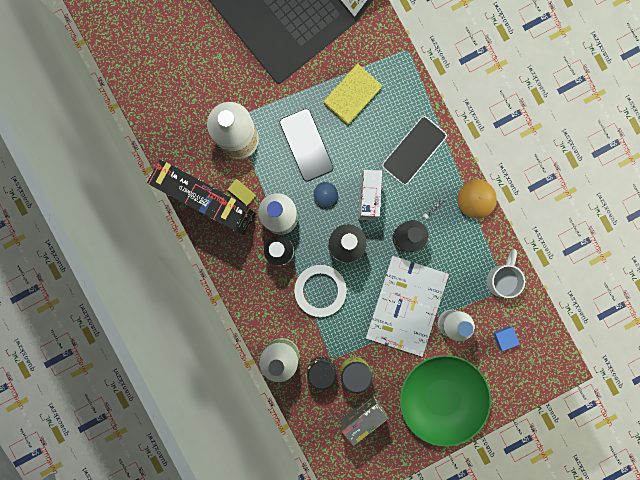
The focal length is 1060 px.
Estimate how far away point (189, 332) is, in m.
2.469
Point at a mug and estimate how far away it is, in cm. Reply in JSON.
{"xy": [506, 278], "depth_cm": 230.6}
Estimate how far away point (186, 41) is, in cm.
232.6
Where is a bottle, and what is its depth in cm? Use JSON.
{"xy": [278, 213], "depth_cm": 201.3}
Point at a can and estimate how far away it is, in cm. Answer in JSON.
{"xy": [356, 375], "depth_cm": 218.2}
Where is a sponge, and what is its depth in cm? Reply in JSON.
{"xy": [352, 94], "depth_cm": 228.6}
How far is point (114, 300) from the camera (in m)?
1.822
